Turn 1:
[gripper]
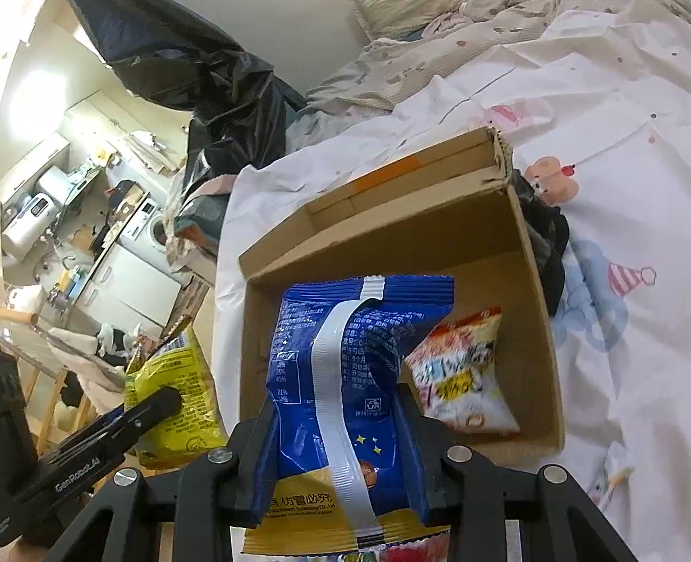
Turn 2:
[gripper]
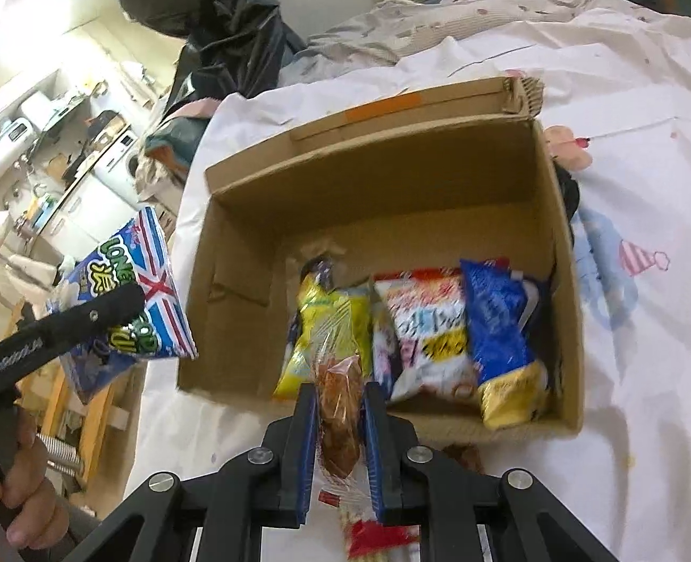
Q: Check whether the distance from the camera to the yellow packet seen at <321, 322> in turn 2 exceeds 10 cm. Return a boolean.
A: true
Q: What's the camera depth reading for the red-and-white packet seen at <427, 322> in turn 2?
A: around 20.6 cm
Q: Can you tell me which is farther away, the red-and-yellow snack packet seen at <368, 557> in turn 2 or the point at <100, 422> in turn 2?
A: the point at <100, 422> in turn 2
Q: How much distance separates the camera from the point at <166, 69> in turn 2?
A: around 260.0 cm
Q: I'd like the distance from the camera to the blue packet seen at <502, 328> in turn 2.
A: around 17.2 cm
